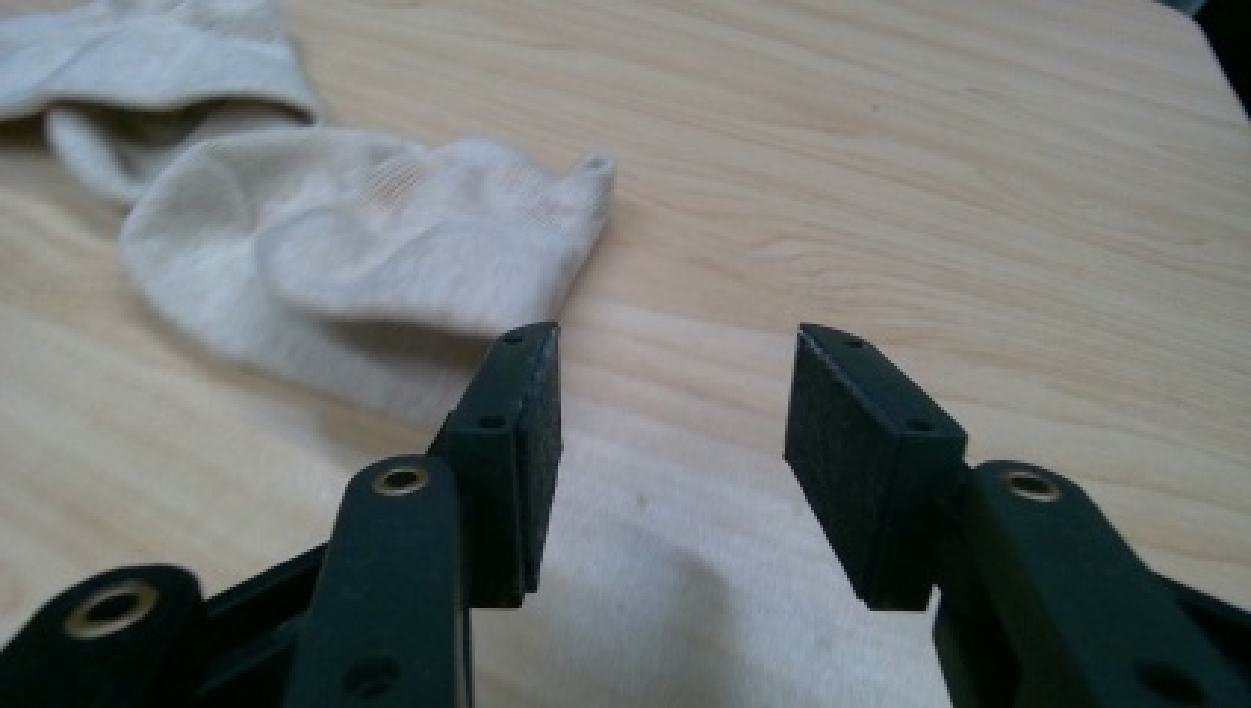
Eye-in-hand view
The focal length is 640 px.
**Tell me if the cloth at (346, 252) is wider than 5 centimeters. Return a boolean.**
True

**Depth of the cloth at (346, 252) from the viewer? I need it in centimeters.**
13.1 centimeters.

